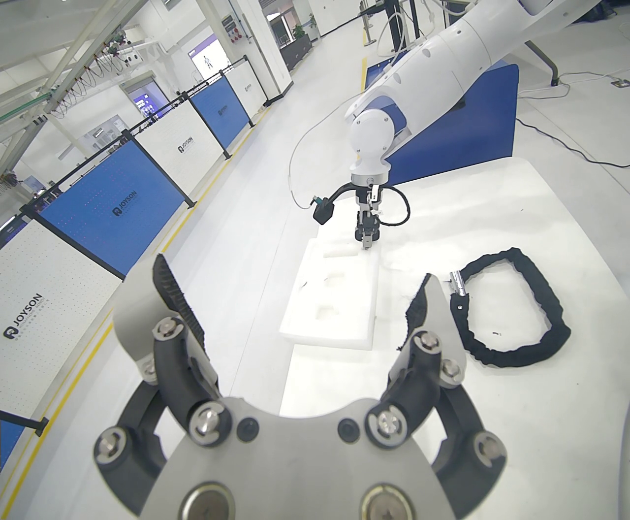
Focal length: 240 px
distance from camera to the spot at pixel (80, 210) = 88.2 in.
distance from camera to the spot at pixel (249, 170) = 133.1 in.
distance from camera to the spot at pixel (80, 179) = 89.2 in.
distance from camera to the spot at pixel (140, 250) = 108.2 in.
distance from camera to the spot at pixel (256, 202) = 101.8 in.
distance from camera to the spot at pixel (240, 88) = 189.9 in.
